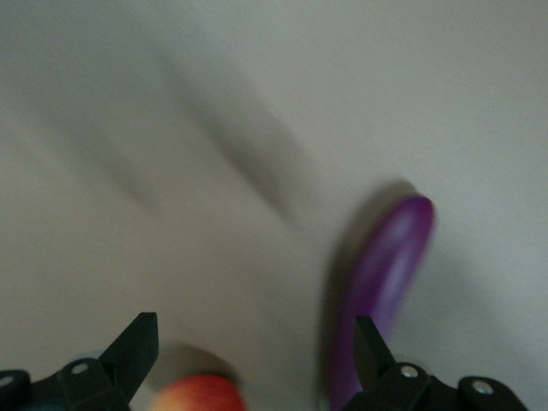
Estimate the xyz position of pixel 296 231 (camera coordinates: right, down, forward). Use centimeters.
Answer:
(1.4, 1.6, 24.1)

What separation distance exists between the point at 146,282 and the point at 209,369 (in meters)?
0.095

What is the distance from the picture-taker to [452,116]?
21.1 centimetres

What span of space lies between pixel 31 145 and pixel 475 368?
0.382m

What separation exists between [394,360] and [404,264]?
108mm

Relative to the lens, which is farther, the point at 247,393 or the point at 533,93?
the point at 247,393

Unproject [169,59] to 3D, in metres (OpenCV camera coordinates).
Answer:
(-0.068, -0.095, 0.209)

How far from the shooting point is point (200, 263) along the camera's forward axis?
25.4 centimetres

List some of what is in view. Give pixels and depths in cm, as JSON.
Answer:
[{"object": "eggplant", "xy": [385, 274], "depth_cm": 21.4}, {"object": "pomegranate", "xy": [202, 395], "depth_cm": 24.7}]

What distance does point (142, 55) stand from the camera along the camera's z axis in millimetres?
209

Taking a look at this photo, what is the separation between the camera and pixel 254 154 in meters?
0.225

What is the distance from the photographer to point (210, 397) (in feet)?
0.812

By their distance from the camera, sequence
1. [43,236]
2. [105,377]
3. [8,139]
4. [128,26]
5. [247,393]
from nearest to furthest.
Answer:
[105,377], [128,26], [8,139], [43,236], [247,393]

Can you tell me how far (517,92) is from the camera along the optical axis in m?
0.204

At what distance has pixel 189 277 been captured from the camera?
0.848 feet

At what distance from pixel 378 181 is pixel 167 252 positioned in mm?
163

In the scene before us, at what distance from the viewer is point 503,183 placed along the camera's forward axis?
22.3cm

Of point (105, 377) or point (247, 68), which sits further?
point (247, 68)
